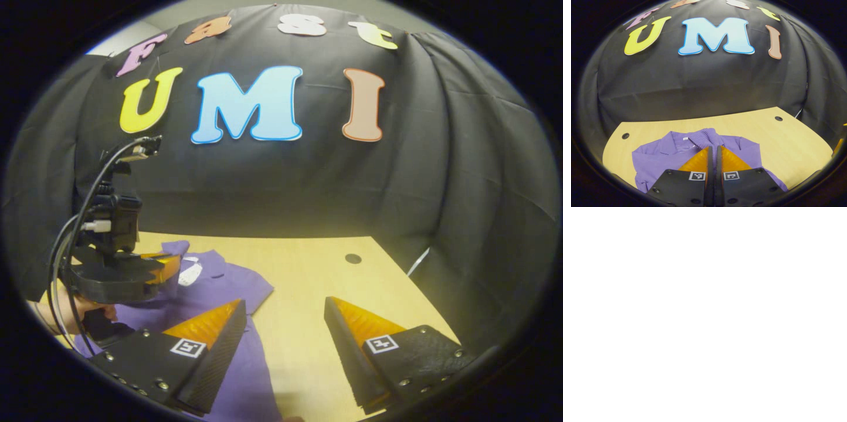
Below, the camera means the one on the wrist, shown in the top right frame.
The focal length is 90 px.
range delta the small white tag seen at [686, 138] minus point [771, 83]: -5.3 inches
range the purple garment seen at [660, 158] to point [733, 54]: 20.8 inches
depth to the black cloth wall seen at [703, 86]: 16.8 inches
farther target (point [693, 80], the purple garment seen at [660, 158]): point [693, 80]
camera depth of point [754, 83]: 17.3 inches
